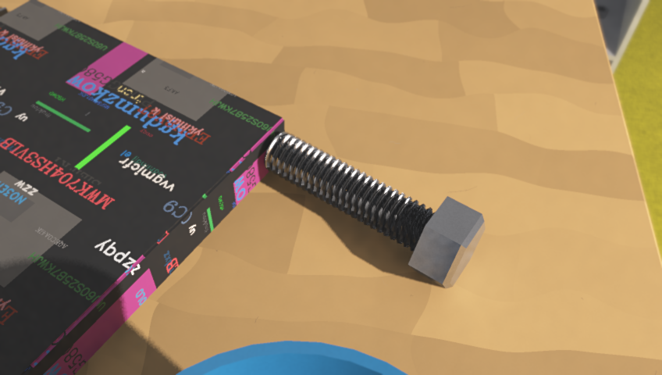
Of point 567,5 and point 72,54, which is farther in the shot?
point 567,5

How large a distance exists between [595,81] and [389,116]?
12.1 cm

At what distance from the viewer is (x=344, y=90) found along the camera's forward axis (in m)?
0.326

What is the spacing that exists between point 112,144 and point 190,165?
37 millimetres

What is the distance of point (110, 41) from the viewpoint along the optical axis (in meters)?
0.308

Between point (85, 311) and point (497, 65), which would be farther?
point (497, 65)

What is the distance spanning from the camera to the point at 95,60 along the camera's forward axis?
29.8cm

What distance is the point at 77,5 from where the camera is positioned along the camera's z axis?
14.49 inches

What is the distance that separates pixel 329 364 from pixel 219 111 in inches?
6.57

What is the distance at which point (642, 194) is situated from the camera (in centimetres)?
28.5

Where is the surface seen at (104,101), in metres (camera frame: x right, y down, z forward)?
(-0.104, -0.039, 0.279)

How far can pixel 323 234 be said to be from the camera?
0.264m

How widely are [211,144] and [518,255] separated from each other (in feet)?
0.461

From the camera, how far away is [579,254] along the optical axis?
0.859ft

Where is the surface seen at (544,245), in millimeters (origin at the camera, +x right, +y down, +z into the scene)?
(93, 25, 264)

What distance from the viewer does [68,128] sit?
26.7 cm

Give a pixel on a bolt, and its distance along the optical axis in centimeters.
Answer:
(383, 208), 24.6 centimeters
